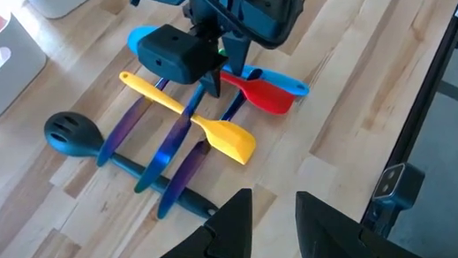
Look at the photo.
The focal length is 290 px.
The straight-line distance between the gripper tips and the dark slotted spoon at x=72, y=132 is 34.7 centimetres.
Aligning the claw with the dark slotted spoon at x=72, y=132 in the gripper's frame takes 23.3 centimetres to the left and 4.2 centimetres down.
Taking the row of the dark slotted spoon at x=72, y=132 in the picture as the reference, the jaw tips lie below it.
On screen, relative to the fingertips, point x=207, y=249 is lower.
